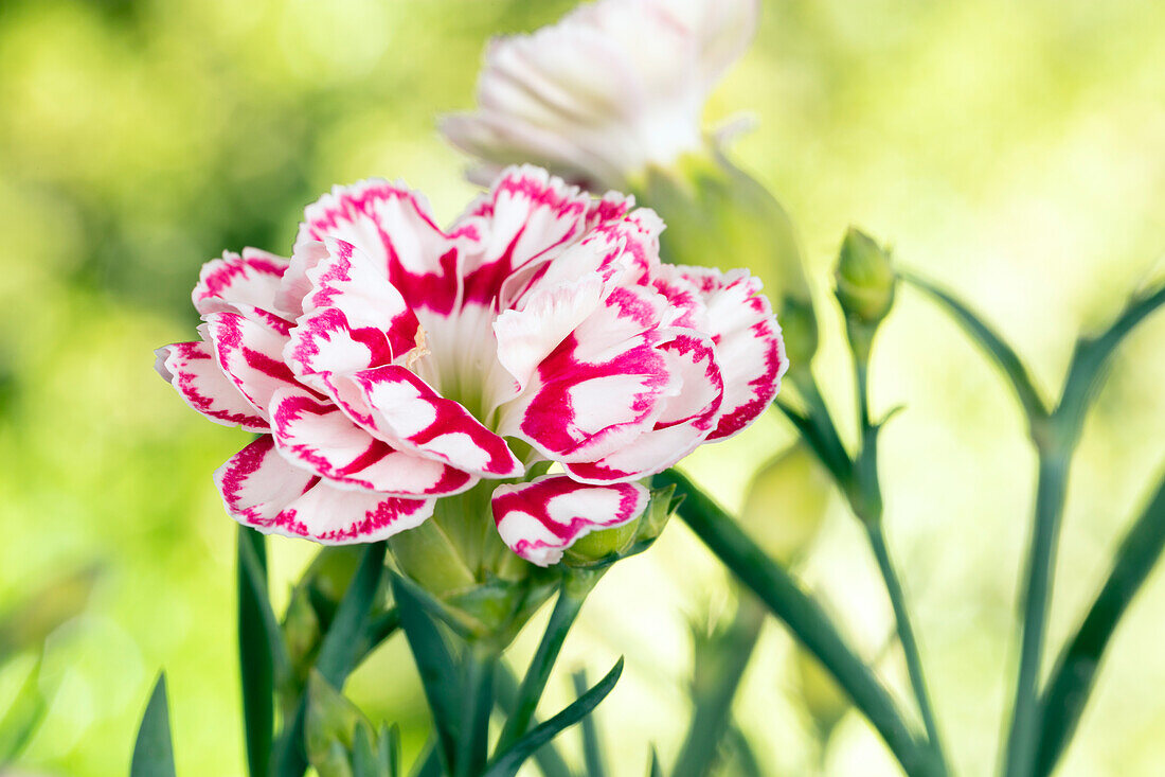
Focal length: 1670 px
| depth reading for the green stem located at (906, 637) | 15.7 cm. |
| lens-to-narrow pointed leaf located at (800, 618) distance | 14.6 cm. |
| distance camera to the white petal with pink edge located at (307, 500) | 12.2 cm. |
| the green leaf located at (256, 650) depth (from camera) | 15.3 cm. |
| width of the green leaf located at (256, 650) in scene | 0.4 cm. |
